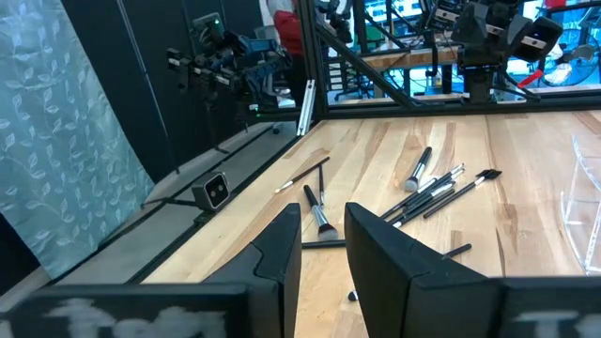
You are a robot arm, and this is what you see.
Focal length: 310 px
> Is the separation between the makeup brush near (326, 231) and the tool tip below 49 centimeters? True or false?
True.
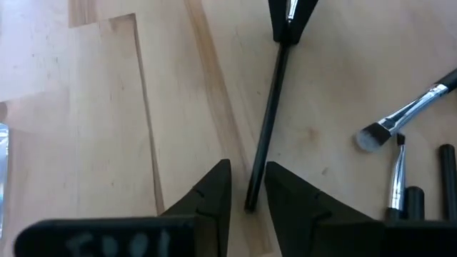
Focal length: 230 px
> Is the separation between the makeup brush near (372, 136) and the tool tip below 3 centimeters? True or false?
False.
